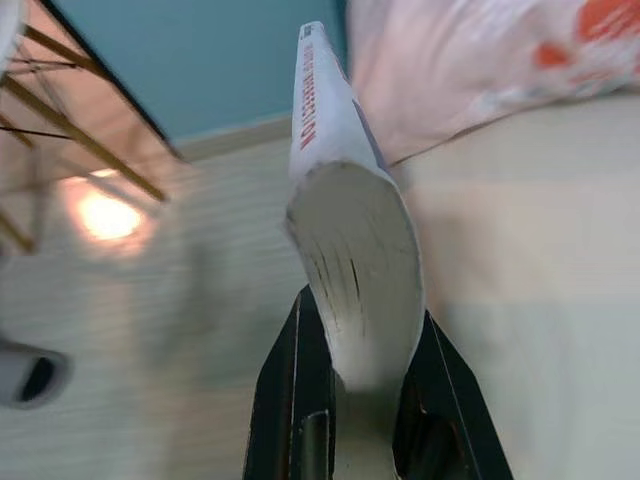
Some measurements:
What's the range from the camera to the spot at pixel 128,350, in millimetres? Reply in plain English. Around 842 mm.
Tell me the distance from the viewpoint to the spot at pixel 121,69. In millimetres, please. Reply in plain English. Estimated at 785 mm.
Where along the depth axis is the spot at pixel 33,309, counting from the camera, in millimetres? Reply in plain English. Depth: 931 mm.
When you look at this photo, can you tell me which of the two, the spot at pixel 438,330 or the spot at pixel 584,96, is positioned farther away from the camera that took it? Reply in plain English. It would be the spot at pixel 584,96.
